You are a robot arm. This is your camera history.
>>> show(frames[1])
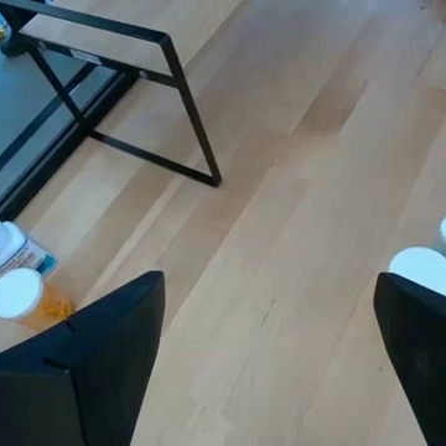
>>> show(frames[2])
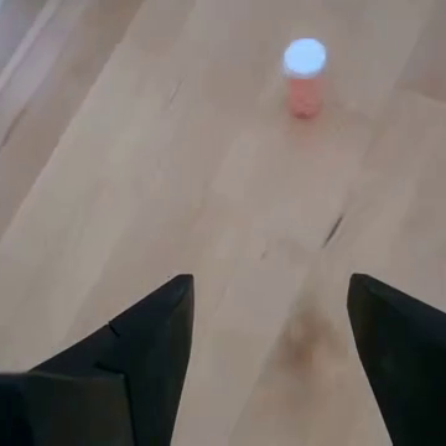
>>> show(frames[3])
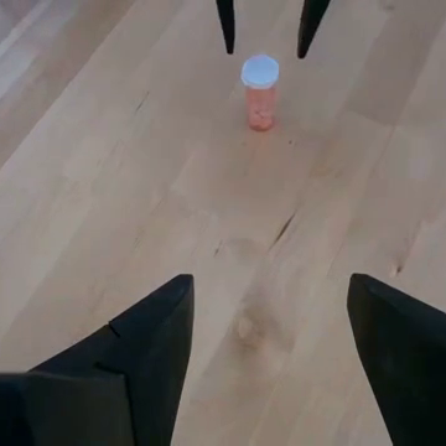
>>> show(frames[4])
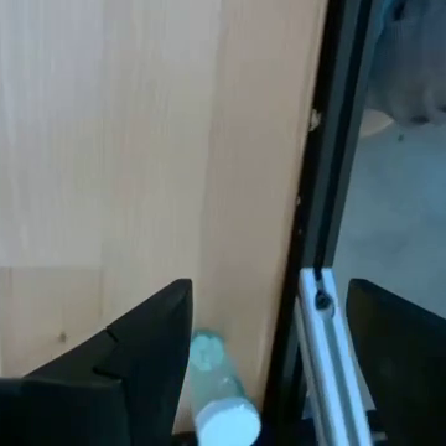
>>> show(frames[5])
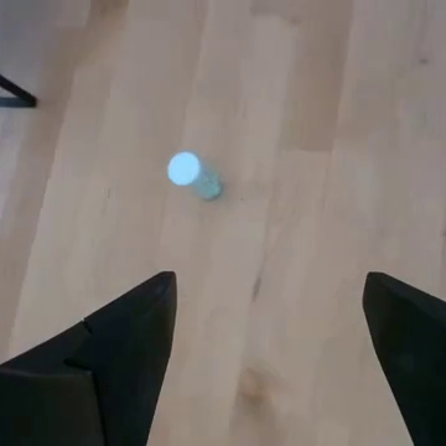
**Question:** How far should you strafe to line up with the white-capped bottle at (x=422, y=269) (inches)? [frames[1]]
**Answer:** Right: 4.9 inches

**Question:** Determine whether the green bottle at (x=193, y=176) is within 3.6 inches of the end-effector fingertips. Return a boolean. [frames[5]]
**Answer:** False

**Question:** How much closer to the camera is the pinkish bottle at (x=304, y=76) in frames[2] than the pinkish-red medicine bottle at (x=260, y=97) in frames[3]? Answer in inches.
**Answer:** 1.6 inches

